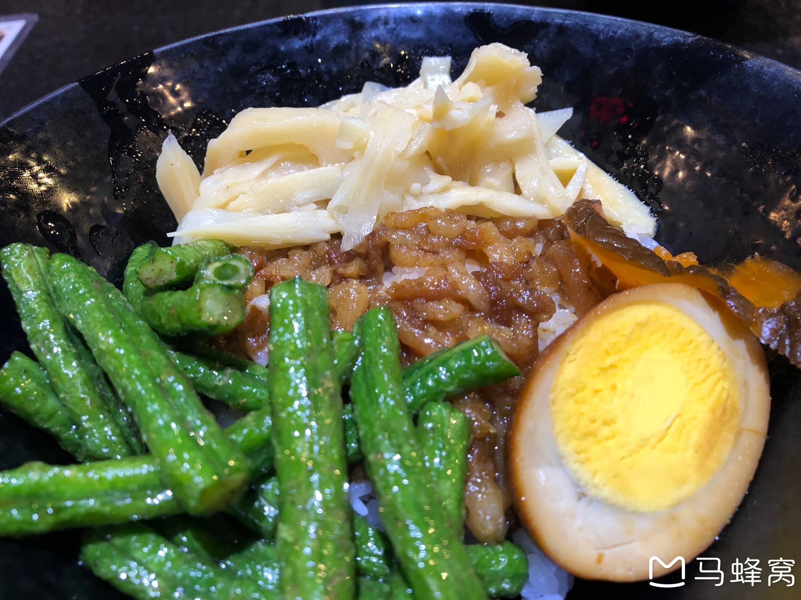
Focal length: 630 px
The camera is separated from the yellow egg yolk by 10.9 cm.
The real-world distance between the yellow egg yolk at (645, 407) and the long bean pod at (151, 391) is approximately 8.2 cm.
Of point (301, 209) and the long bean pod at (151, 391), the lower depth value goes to the long bean pod at (151, 391).
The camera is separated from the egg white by 10.5 cm.
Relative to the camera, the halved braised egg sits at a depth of 10.7 cm.
